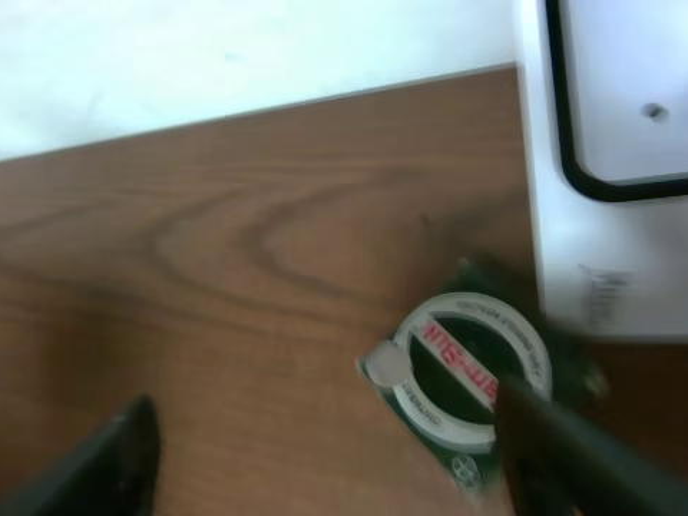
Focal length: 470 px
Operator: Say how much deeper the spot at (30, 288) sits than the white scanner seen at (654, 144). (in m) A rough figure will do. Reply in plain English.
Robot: Depth difference is 0.19 m.
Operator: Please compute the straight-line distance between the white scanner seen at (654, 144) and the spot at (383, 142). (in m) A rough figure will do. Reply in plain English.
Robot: Roughly 0.15 m.
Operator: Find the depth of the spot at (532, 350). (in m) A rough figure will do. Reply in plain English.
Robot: Somewhere near 0.16 m.
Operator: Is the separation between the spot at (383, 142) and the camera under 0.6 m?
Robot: Yes
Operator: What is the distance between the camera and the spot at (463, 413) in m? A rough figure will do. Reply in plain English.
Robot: Its depth is about 0.16 m.
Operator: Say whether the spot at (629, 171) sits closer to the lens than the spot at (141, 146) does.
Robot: Yes
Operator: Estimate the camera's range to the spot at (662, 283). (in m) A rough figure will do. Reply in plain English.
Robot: Its depth is about 0.14 m.
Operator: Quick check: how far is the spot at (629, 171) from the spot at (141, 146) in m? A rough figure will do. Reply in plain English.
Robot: It comes to 0.32 m.
